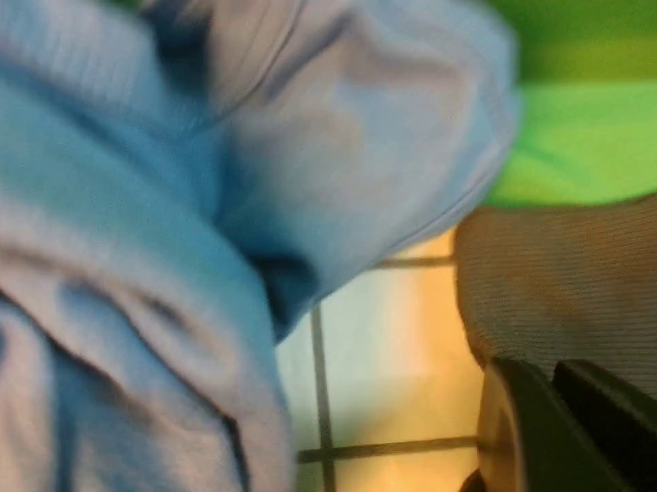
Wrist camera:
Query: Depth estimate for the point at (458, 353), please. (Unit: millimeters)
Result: ~140 mm.
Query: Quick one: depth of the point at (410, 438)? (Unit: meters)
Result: ~0.135 m.
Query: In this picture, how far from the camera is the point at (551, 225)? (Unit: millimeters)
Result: ~146 mm.
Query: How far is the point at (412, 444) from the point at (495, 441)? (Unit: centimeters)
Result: ~2.8 cm.
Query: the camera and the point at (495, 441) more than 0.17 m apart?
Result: No.
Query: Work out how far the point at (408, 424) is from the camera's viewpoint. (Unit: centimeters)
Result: ~13.5 cm.
